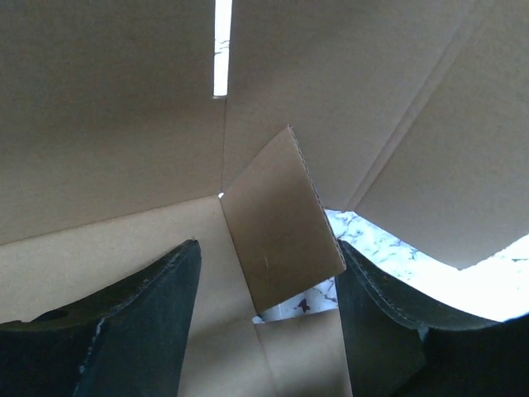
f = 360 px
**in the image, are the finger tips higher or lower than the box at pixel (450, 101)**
lower

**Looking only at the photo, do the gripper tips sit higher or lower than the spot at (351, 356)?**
higher

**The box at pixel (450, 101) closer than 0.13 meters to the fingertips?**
yes

